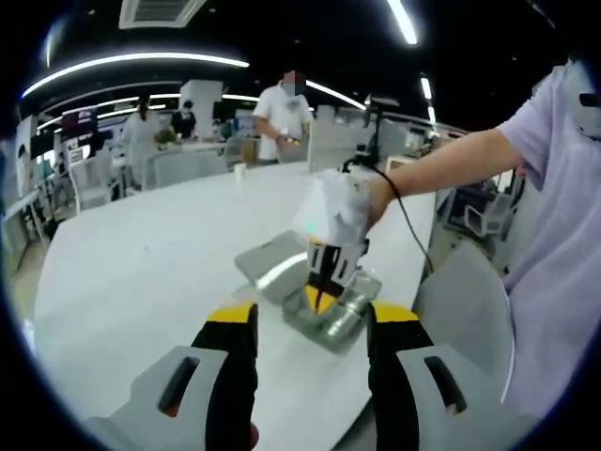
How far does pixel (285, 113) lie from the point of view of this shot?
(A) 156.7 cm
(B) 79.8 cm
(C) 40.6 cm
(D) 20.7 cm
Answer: (A) 156.7 cm
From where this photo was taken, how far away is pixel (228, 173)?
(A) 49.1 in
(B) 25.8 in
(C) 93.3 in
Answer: (A) 49.1 in
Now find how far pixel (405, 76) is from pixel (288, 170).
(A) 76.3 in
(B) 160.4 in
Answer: (B) 160.4 in
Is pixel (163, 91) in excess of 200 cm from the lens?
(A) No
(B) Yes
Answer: (B) Yes
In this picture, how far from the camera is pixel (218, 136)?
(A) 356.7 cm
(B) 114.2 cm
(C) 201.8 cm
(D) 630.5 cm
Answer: (A) 356.7 cm
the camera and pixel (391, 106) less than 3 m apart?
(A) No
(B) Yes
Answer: (A) No
